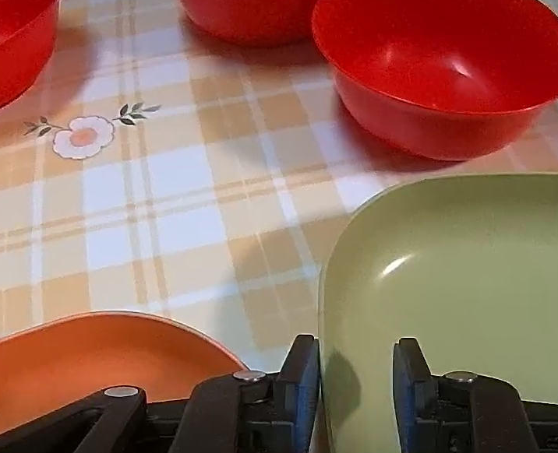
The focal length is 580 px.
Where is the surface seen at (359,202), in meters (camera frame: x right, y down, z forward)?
(0.031, -0.009, 0.224)

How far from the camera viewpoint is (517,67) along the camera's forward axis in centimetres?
24.0

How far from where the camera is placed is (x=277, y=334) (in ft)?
0.626

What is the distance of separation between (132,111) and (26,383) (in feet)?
0.472

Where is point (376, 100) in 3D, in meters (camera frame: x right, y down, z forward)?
(0.034, -0.045, 0.201)

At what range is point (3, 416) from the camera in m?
0.160

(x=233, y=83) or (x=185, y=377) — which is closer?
(x=185, y=377)

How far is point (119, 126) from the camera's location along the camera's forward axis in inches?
10.16

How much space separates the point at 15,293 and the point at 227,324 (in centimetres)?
8.4

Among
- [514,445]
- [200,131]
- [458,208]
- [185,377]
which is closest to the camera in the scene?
[514,445]

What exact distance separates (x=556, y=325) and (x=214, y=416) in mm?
140

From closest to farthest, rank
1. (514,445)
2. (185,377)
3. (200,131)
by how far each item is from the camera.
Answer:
(514,445)
(185,377)
(200,131)

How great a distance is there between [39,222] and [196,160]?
0.071 metres

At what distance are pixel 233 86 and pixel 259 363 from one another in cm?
14.2

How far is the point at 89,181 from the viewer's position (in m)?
0.237

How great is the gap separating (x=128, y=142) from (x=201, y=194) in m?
0.049

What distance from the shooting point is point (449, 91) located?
25.5 centimetres

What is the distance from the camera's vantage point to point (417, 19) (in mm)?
259

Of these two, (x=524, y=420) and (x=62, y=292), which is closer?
(x=524, y=420)

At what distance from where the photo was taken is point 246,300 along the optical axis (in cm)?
19.9

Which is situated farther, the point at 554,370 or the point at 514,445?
the point at 554,370

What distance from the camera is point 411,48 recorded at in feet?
0.868

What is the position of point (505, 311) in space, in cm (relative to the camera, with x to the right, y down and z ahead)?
(7.7, 3.0, 18.8)
